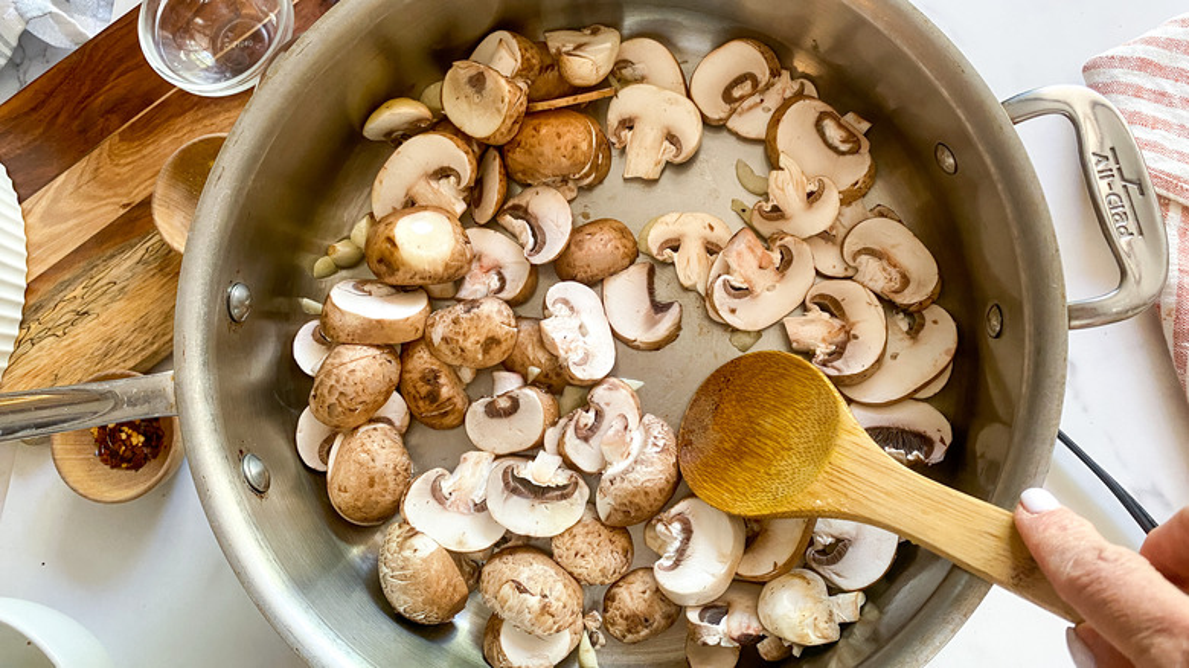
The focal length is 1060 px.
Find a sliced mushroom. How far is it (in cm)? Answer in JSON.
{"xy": [909, 357], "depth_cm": 42.6}
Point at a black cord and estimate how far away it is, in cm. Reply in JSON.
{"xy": [1112, 485], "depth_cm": 42.0}
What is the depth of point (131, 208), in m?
0.43
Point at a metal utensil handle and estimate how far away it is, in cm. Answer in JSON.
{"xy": [1110, 199], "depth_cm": 36.2}
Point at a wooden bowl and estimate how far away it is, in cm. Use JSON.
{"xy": [107, 476], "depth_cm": 42.0}
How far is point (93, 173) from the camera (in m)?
0.44
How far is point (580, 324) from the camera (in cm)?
42.4
